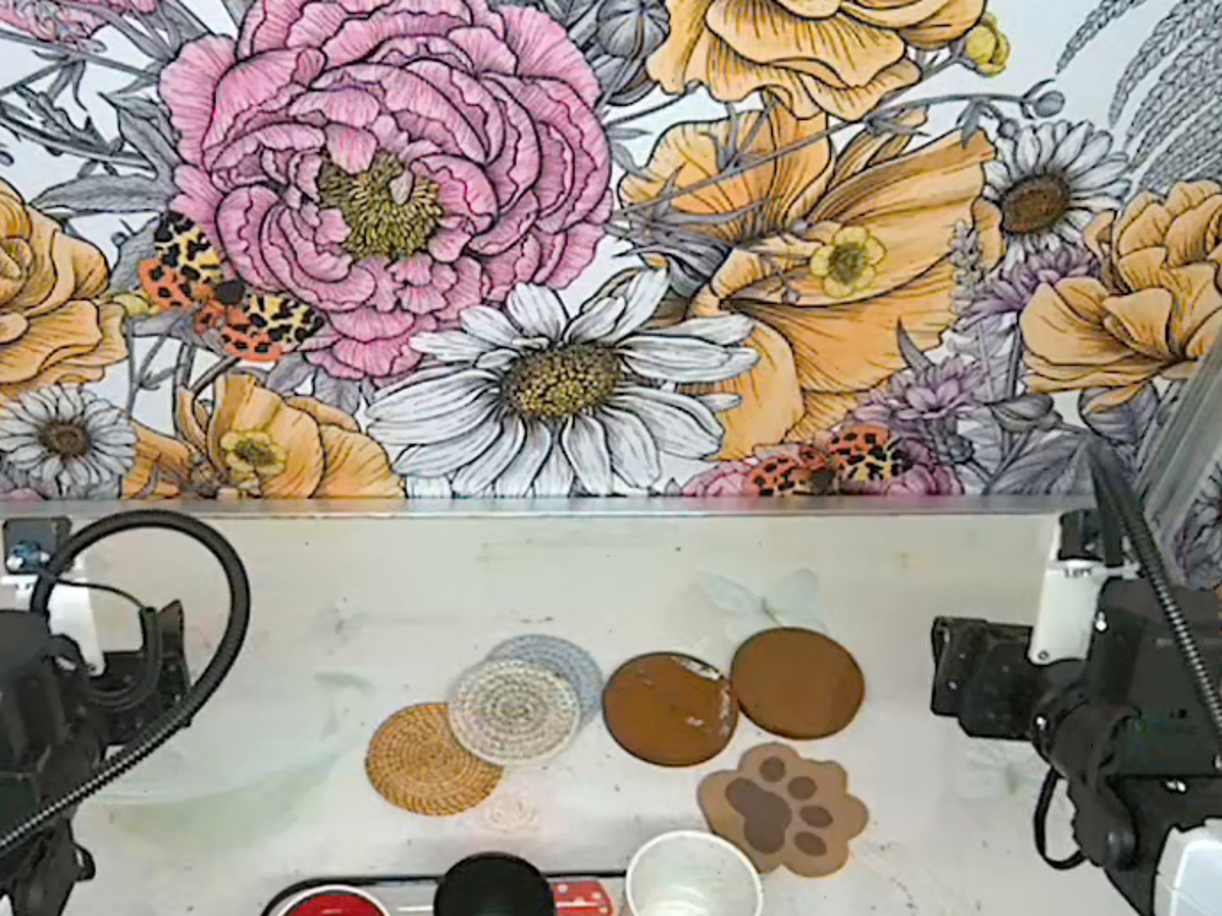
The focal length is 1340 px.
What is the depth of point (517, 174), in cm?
103.6
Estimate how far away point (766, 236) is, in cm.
107.3
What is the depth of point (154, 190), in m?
1.043
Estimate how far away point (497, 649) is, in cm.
114.1
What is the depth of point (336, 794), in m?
1.051
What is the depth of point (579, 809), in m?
1.033
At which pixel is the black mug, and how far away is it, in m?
(494, 915), 0.921 m
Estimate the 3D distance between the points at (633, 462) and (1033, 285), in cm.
36.9
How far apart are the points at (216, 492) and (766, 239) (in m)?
0.554
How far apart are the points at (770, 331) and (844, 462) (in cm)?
18.1
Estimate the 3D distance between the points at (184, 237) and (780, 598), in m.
0.597
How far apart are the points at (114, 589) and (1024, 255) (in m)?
0.798
